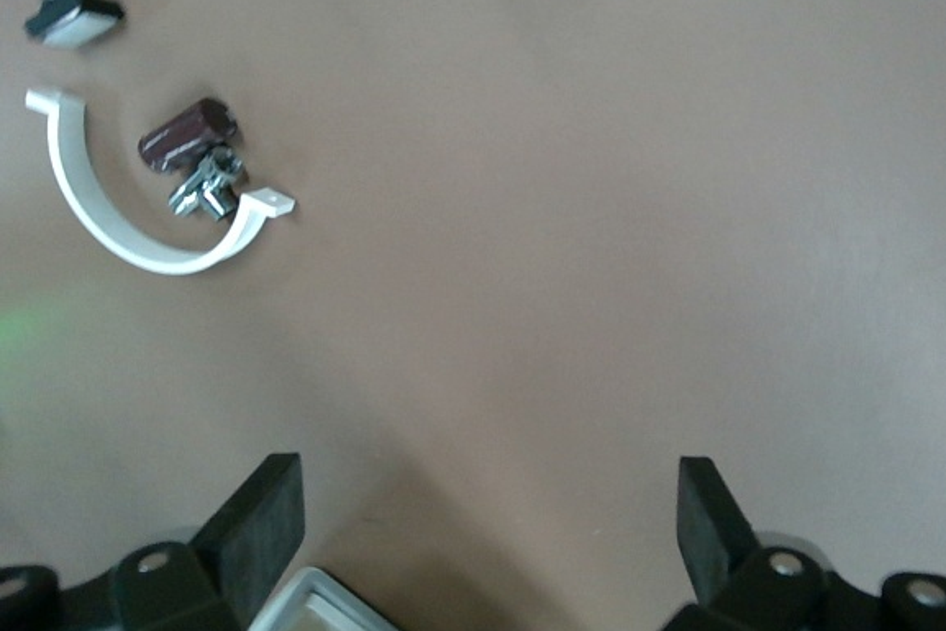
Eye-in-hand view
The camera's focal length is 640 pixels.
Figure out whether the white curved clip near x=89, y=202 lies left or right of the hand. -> left
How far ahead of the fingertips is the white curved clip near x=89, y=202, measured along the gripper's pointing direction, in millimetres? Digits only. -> 303
